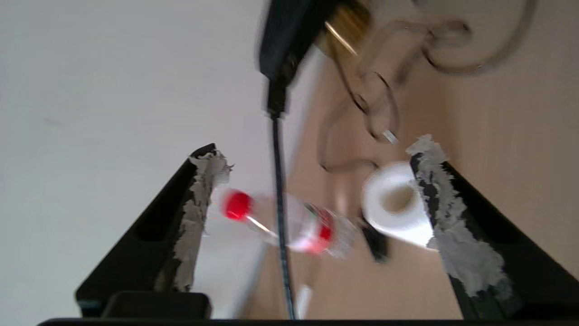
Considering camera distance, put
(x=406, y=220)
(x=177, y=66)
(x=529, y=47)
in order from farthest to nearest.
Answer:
1. (x=177, y=66)
2. (x=529, y=47)
3. (x=406, y=220)

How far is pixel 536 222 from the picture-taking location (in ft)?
1.01

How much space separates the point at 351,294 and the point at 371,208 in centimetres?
16.6

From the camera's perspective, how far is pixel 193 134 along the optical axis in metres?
0.49

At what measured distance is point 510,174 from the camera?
0.34m

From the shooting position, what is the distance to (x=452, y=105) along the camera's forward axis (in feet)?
1.39

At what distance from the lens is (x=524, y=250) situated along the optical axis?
0.250 feet

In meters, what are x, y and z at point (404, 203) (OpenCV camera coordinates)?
(0.130, 0.040, 0.334)

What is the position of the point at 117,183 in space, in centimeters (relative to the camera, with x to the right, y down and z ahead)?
(-24.2, 2.3, 41.7)

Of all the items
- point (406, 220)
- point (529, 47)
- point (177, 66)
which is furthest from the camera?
point (177, 66)

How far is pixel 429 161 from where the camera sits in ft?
0.36

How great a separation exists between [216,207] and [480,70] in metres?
0.46

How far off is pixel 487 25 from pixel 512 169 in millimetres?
225

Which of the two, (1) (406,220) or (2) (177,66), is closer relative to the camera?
(1) (406,220)

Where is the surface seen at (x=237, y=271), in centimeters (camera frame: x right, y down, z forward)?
(-9.7, 19.4, 55.2)

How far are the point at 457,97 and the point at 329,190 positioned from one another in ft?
0.81

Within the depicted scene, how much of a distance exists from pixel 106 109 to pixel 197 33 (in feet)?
0.63

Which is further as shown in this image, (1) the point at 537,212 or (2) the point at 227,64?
(2) the point at 227,64

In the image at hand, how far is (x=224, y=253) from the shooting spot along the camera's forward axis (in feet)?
1.75

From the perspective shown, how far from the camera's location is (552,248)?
0.962 feet

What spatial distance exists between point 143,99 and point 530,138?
0.51 m

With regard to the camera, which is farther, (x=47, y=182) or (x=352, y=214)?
(x=352, y=214)

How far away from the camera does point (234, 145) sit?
539 mm
